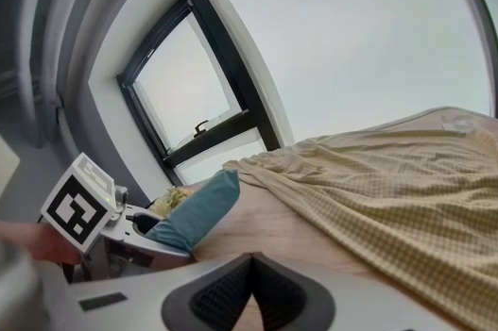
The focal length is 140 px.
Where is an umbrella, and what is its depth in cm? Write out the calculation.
Pixel: (197, 211)
Opposite edges: (185, 198), (212, 229)
Size in the image = √((212 − 185)² + (229 − 198)²) = 41 px
Real size ≈ 6.1 cm
Depth = focal length × real size / size in the image = 140 × 6.1 / 41 = 20.8 cm
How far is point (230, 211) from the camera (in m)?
0.28
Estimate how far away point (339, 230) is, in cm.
13.1
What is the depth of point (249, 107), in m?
0.66
